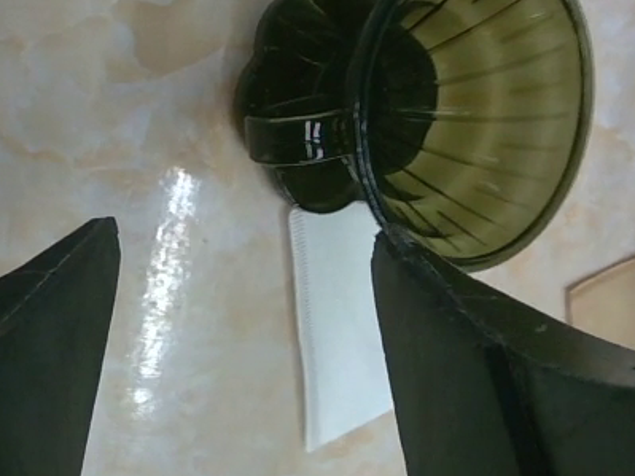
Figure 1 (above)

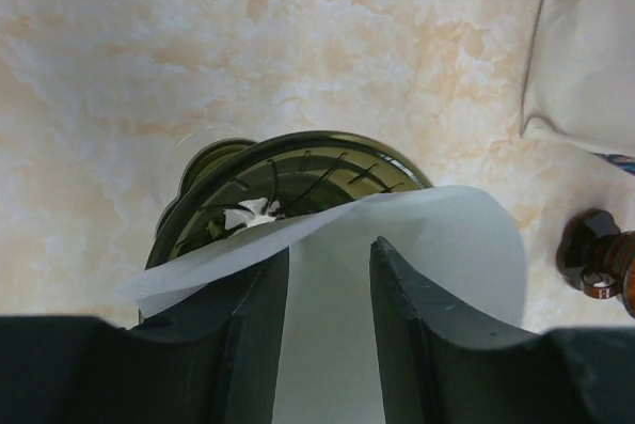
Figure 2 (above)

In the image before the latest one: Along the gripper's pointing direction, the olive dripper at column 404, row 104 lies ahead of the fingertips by 97 millimeters.
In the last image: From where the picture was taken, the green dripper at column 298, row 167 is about 127 millimeters away.
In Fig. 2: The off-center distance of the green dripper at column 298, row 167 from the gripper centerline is 9 millimeters left.
